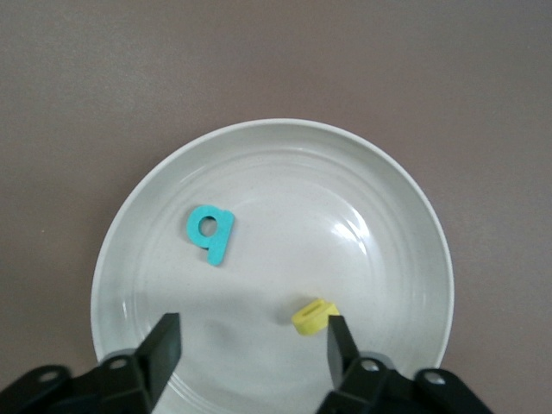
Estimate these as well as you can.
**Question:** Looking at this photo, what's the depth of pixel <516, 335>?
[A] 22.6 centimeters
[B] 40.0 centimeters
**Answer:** A

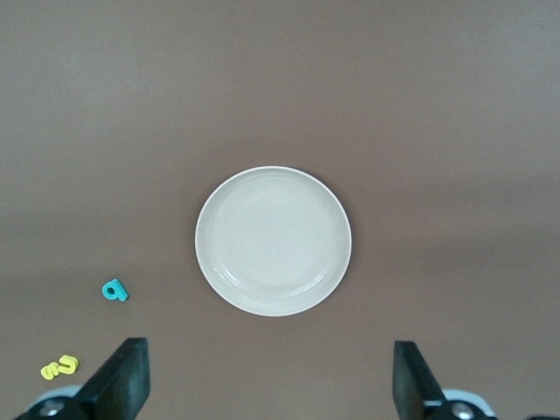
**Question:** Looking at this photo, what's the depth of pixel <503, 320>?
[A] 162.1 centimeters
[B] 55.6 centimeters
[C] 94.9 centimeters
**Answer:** B

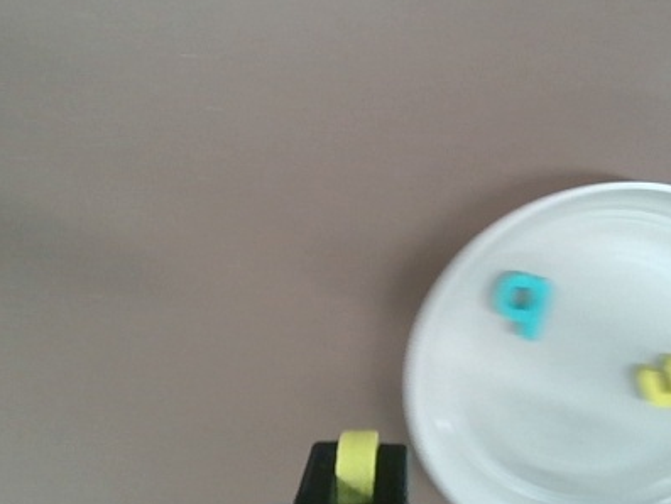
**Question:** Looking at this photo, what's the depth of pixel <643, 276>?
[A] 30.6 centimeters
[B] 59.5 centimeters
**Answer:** A

